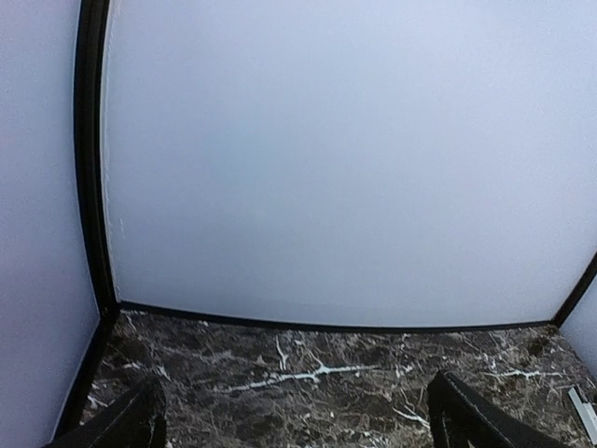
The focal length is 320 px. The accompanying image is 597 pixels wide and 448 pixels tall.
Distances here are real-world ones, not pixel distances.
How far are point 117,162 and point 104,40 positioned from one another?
0.18 m

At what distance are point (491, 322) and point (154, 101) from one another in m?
0.86

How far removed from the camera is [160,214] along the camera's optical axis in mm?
461

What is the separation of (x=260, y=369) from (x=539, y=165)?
2.038 ft

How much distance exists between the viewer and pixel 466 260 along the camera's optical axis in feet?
1.85

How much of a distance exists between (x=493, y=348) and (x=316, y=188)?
0.55 meters

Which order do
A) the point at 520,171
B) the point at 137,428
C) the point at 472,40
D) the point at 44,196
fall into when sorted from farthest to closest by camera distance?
the point at 520,171 > the point at 472,40 > the point at 44,196 > the point at 137,428

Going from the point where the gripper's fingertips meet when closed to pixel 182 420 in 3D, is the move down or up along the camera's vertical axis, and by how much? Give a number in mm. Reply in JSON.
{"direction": "down", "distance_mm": 207}

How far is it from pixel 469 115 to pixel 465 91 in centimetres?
3.8

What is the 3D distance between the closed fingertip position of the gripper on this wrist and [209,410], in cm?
37.1

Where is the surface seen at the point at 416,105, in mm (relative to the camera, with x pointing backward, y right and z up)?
(-413, 180, 172)

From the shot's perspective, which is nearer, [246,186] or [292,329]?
[246,186]

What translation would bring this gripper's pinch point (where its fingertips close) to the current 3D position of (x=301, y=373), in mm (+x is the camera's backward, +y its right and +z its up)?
(-378, 15, -181)

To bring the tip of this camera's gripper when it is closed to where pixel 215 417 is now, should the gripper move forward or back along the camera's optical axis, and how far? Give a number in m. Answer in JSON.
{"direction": "forward", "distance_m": 0.281}

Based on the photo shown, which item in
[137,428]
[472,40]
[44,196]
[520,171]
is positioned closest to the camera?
[137,428]

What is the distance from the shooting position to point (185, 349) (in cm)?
46.5

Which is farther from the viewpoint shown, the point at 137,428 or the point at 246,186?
the point at 246,186

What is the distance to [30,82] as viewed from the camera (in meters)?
0.24

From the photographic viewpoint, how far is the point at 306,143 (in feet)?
1.41

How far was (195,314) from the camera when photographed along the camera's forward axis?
1.836 feet

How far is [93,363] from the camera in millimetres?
391

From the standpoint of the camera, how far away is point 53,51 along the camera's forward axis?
265 millimetres

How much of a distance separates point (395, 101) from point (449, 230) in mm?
253

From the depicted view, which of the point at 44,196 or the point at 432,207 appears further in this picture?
the point at 432,207

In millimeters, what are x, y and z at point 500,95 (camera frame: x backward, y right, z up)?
(-408, 336, 208)

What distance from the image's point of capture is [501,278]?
60.3 cm

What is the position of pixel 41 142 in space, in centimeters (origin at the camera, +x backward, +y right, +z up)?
(-29.0, -29.5, 9.8)
